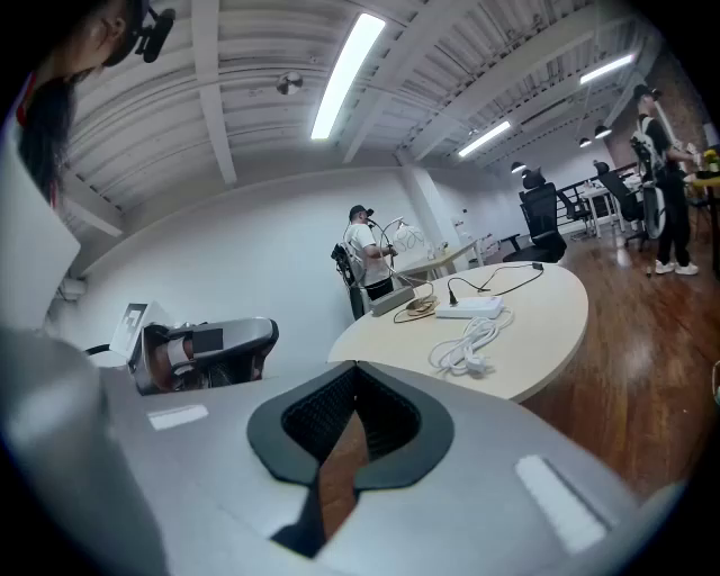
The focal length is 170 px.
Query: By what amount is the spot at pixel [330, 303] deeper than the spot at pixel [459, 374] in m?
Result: about 1.86 m
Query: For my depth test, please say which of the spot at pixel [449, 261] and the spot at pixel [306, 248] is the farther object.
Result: the spot at pixel [306, 248]
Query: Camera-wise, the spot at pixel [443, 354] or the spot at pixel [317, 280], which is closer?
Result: the spot at pixel [443, 354]
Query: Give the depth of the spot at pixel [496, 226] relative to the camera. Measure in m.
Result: about 4.15 m
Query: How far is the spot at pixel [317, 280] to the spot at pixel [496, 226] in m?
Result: about 5.31 m
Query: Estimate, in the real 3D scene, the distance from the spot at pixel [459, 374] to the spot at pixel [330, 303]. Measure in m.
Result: about 1.95 m
